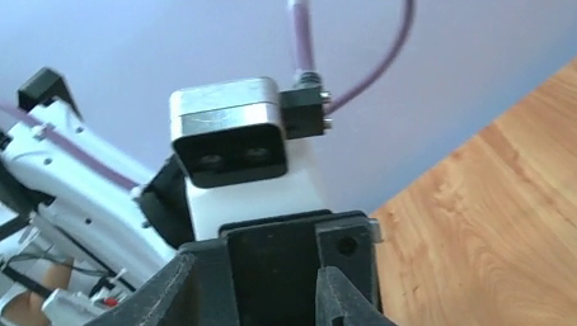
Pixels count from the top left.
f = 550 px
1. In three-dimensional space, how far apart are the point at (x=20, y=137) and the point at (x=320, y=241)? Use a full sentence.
distance from the point at (x=20, y=137) to the point at (x=320, y=241) is roughly 0.314 m
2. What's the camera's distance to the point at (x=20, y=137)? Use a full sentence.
The distance from the camera to the point at (x=20, y=137) is 0.424 m.
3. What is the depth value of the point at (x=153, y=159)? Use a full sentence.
The point at (x=153, y=159) lies at roughly 0.798 m from the camera.
